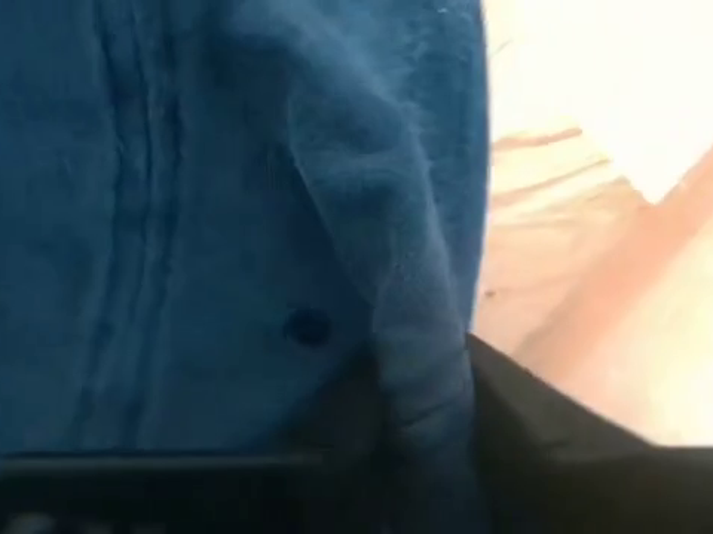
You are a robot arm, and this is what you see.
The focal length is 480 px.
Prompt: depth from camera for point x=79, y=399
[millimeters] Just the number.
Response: 112

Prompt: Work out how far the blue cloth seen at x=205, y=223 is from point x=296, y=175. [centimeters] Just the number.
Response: 2.5

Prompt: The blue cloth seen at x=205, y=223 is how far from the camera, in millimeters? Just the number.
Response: 120

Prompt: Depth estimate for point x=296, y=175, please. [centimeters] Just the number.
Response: 11.7

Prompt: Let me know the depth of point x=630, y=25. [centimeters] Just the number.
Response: 16.3

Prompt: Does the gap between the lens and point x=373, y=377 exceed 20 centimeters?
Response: No

